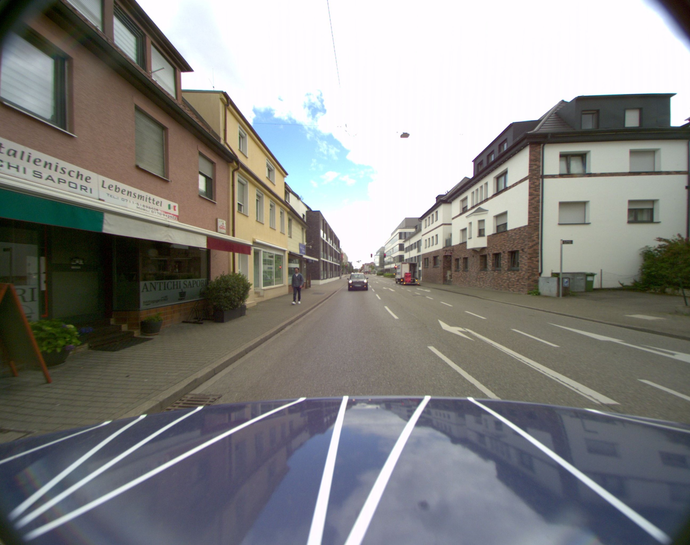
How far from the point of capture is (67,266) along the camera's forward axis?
4780 millimetres

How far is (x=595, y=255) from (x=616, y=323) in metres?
9.70

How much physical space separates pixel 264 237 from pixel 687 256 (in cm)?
2071

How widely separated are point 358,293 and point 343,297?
294 centimetres

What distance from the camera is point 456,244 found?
2489 centimetres

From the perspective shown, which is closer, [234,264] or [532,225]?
[234,264]

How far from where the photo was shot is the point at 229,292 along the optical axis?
7.05 meters

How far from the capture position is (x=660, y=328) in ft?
21.5

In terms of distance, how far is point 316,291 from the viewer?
2025 cm

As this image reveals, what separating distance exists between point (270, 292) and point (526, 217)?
15741mm

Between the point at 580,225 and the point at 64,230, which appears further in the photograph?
the point at 580,225

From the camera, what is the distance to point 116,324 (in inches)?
213

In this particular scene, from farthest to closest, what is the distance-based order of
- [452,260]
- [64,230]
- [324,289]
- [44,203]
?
[452,260], [324,289], [64,230], [44,203]

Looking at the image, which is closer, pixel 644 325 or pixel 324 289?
pixel 644 325

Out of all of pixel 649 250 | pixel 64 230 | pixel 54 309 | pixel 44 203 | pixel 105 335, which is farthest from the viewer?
pixel 649 250

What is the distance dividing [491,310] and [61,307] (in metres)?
12.9

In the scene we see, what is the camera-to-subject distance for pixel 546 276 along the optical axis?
14410 millimetres

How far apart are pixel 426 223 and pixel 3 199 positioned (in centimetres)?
3786

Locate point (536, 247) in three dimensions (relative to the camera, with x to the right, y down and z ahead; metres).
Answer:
(11.31, -1.67, 14.38)

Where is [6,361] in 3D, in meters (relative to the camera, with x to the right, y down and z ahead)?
(-4.29, 1.09, 3.06)

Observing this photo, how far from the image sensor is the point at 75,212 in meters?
3.14

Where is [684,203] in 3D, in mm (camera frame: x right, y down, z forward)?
(19433, -4085, 13925)

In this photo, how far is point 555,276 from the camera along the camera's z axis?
12968 mm
